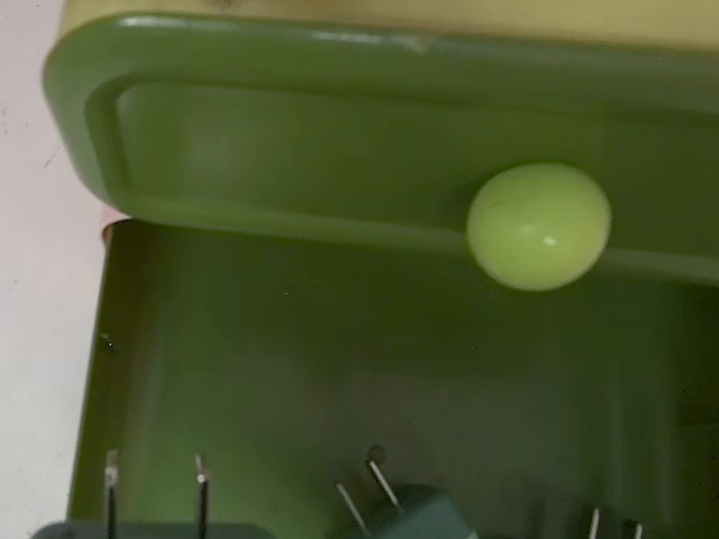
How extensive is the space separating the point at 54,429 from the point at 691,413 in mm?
249

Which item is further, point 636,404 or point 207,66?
point 636,404

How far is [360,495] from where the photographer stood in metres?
0.217

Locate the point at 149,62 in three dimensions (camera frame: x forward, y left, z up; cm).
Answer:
(10.2, 3.7, 3.5)

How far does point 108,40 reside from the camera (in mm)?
98

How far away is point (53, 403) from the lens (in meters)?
0.260

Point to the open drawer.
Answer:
(356, 358)

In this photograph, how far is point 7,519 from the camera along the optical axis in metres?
0.238

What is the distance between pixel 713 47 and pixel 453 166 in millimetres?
41

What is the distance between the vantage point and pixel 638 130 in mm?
125

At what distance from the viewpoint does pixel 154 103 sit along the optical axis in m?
0.112

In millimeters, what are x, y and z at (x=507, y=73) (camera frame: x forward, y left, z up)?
(111, -22, 30)

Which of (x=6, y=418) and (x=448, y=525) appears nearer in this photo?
(x=448, y=525)

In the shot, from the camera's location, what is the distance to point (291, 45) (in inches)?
4.04

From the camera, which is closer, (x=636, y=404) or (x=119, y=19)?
(x=119, y=19)

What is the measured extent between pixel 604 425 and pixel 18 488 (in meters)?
0.241

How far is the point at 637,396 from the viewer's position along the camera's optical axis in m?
0.247

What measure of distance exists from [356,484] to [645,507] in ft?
0.310
